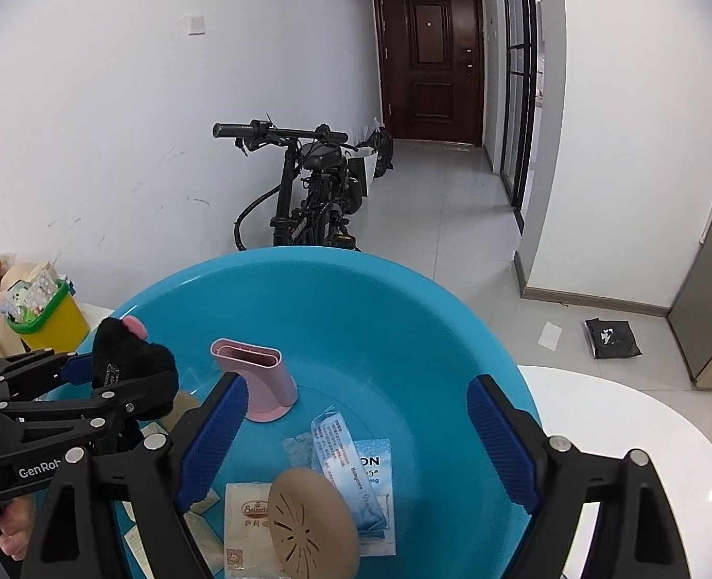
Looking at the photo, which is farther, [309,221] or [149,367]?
[309,221]

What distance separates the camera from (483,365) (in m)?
0.17

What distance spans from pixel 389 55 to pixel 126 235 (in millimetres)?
3425

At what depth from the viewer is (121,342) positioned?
0.475 ft

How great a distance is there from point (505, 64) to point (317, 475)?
299.4 centimetres

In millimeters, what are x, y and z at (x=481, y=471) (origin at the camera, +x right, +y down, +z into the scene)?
(66, 95, 137)

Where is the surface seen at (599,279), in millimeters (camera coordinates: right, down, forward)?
(1139, -47, 1164)

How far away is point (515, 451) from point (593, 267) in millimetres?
1492

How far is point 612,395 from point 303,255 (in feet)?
1.08

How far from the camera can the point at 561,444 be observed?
0.07 metres

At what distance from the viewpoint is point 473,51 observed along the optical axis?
8.337 feet

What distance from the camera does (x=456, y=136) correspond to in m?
3.29

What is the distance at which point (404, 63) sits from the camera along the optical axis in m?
2.88

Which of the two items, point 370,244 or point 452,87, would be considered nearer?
point 370,244

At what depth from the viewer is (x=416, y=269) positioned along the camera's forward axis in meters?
1.62

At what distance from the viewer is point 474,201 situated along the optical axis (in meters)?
2.19

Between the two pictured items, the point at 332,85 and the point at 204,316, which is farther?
the point at 332,85

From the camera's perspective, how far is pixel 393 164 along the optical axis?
2.91m

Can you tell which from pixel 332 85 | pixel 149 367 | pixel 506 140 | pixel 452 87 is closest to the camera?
pixel 149 367

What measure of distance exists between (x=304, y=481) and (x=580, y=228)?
4.520 feet

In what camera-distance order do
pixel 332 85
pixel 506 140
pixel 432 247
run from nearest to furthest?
pixel 432 247
pixel 332 85
pixel 506 140

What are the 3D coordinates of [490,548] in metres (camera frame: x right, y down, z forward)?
(0.060, 0.114, 0.095)

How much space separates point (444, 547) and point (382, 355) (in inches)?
5.87
